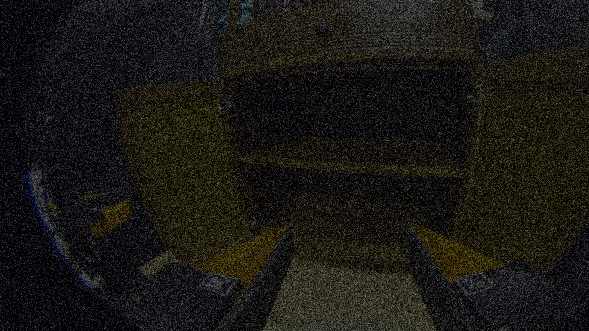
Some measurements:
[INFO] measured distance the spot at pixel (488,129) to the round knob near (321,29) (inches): 13.7
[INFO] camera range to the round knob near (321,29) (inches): 12.5
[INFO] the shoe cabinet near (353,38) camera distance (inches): 12.2
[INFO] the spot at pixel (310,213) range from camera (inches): 30.2
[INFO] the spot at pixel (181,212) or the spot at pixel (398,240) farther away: spot at pixel (398,240)
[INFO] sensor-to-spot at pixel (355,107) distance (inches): 27.7
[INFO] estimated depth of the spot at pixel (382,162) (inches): 16.7
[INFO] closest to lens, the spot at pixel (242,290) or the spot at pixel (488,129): spot at pixel (242,290)
